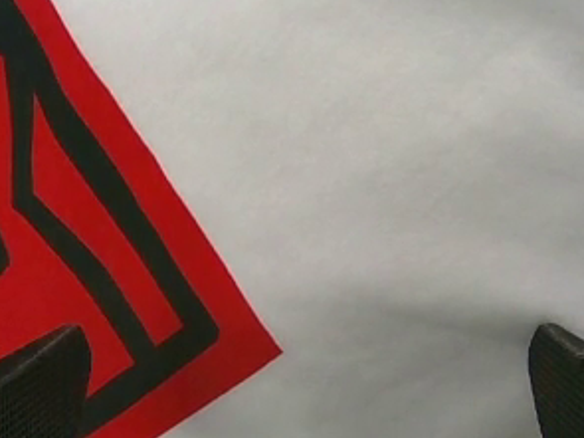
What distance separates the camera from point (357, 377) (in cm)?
16.6

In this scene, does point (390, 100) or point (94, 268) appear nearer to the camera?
point (390, 100)

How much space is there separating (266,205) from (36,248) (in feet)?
0.20

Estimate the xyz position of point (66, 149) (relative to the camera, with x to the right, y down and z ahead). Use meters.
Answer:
(-0.053, -0.016, 0.185)

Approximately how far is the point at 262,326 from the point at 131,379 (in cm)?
3.8

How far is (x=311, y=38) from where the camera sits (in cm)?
16.1

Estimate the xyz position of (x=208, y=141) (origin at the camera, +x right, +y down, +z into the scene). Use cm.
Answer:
(-1.8, -1.7, 17.2)

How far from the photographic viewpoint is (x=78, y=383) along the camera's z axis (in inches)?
5.66

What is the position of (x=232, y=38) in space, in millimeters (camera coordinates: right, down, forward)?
(-13, -38, 167)

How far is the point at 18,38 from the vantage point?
0.19 meters

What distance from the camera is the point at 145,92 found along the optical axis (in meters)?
0.18

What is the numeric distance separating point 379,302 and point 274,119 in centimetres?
4.4

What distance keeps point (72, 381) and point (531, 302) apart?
88mm

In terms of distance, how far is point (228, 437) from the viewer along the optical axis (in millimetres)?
179

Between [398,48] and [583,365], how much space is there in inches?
2.79

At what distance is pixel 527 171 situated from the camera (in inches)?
5.86

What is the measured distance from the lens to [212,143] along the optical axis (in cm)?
17.2

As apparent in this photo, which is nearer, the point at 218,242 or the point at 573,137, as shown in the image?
the point at 573,137

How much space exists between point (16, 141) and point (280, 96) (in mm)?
69

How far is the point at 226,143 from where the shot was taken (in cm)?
17.1

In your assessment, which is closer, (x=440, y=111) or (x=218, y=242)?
(x=440, y=111)
